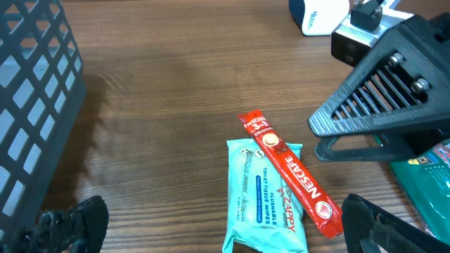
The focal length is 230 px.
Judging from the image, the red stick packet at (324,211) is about 0.15 m long.
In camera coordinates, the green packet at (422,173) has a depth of 0.24 m.
